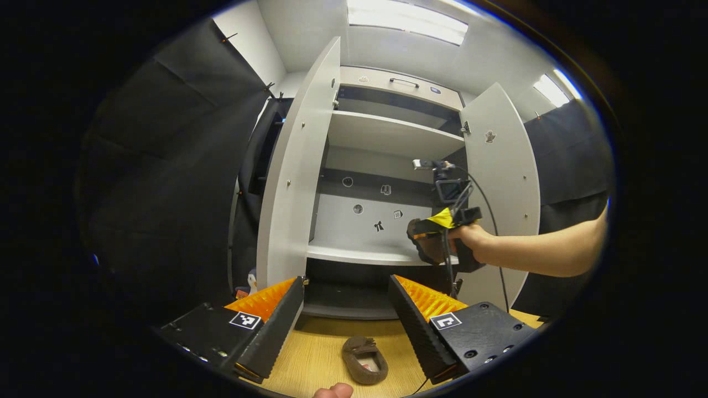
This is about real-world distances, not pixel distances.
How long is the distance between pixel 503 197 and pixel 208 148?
4.000 ft

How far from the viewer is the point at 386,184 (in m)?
0.793

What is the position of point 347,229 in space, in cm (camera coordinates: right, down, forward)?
(-2.2, 14.1, 77.6)

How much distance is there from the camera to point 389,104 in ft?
2.047

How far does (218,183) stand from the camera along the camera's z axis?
0.760 m

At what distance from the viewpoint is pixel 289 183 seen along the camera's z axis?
21.7cm

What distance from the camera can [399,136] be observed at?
0.614 m

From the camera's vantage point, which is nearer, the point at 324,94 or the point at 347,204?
the point at 324,94

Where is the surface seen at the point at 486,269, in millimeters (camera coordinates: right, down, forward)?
(355, 205, 332)

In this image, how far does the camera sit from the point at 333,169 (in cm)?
78.5

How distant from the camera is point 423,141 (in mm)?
609

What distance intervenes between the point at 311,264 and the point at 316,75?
0.735 metres

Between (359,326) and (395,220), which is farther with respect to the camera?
(395,220)

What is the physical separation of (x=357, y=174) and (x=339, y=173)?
3.15 inches

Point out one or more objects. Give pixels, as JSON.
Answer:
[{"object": "wooden floor", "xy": [315, 365]}]

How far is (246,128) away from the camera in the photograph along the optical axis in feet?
3.026

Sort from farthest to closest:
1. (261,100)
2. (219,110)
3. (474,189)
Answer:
(261,100)
(219,110)
(474,189)

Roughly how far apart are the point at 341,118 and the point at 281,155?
44.1 centimetres
